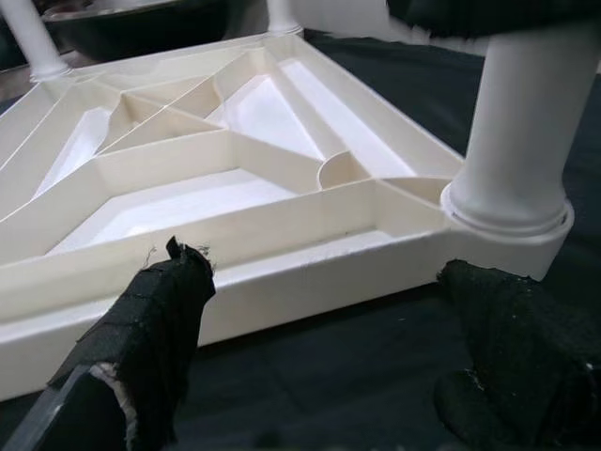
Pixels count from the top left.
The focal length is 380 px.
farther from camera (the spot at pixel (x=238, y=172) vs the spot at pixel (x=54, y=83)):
the spot at pixel (x=54, y=83)
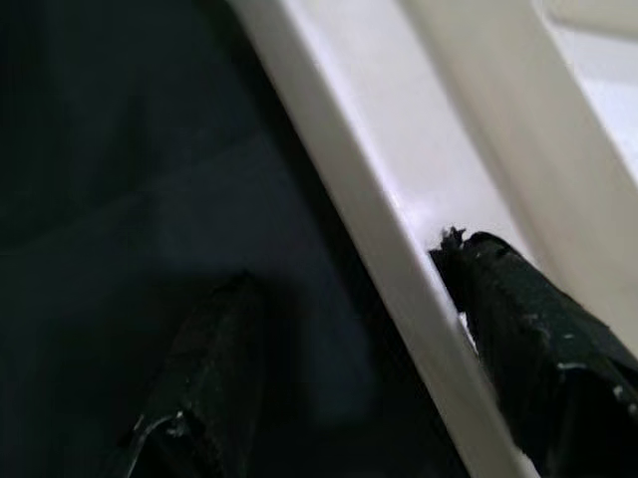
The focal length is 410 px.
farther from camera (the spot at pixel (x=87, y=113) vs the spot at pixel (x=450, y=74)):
the spot at pixel (x=450, y=74)
